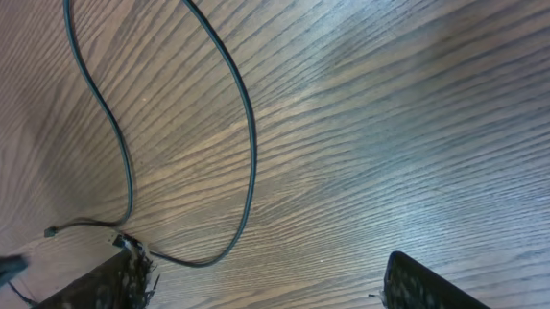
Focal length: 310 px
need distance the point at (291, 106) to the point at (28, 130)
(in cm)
32.7 centimetres.
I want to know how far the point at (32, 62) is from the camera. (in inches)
11.8 inches.
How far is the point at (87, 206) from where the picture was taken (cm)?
38.0 centimetres.
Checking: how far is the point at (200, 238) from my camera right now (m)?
0.324 metres.
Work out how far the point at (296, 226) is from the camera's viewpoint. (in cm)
26.8 centimetres.
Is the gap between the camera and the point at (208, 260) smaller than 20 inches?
Yes.
